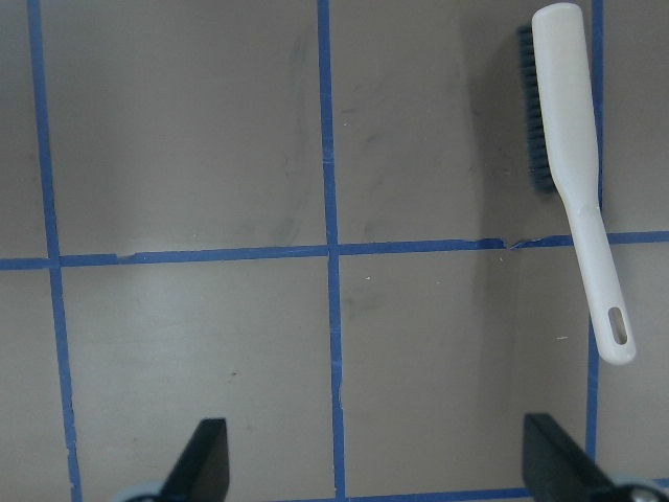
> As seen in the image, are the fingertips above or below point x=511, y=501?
above
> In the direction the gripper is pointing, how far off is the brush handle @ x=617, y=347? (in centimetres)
19.1
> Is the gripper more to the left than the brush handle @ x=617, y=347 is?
yes
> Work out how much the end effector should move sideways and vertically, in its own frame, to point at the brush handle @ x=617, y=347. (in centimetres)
right: 19.3 / down: 3.0
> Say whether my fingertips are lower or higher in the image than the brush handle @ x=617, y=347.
lower
